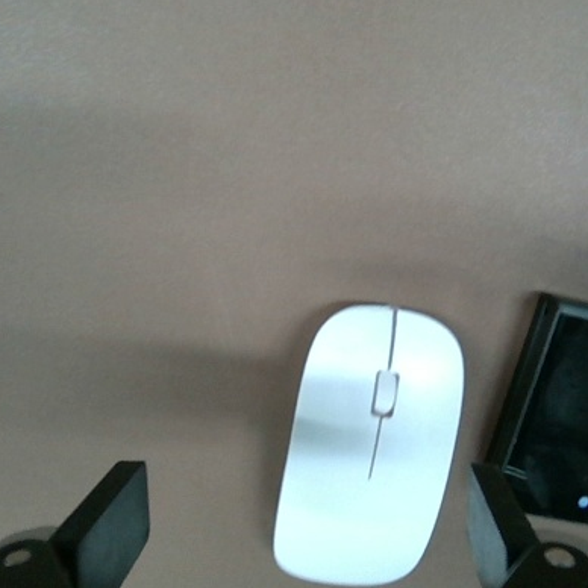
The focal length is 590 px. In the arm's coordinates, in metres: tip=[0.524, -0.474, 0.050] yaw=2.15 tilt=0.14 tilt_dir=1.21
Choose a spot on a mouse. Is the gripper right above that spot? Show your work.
Mouse: pixel (370, 440)
Spot straight below the gripper: (304, 445)
Offset right in the image ≈ 0.022 m
Offset up in the image ≈ 0.001 m
Image right, in the arm's axes = (cos(yaw), sin(yaw)) = (cos(2.15), sin(2.15)) = (-0.547, 0.837)
Image up, in the arm's axes = (-sin(yaw), cos(yaw)) = (-0.837, -0.547)
Move = offset right * image right + offset up * image up = 0.022 * (-0.547, 0.837) + 0.001 * (-0.837, -0.547) = (-0.013, 0.018) m
New position = tip + move = (0.524, -0.474) + (-0.013, 0.018) = (0.511, -0.456) m
Length of the move = sqrt((-0.013)^2 + 0.018^2) = 0.022 m
Lined up (within 0.02 m)? 0.022 >= 0.02, so no
